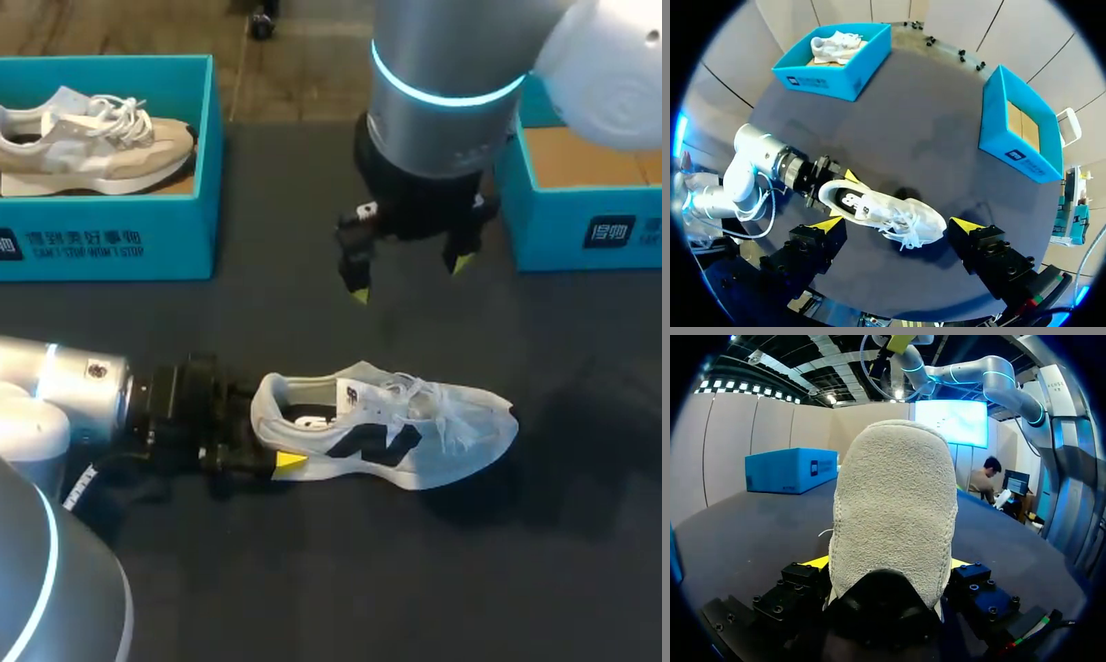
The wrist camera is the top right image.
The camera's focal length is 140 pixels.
The photo places point (1006, 197) at a depth of 36.7 cm.
Point (852, 239) and the sneaker at (888, 214) differ in depth, and the closer of them is the sneaker at (888, 214).
In this photo, of point (941, 77) and point (899, 213), the more distant one is point (941, 77).
From the viewpoint of this photo, point (831, 93) is 37.9 cm away.
In camera coordinates, point (986, 98) has a depth of 39.9 cm.
In this image, the depth of point (870, 165) is roughly 36.9 cm.
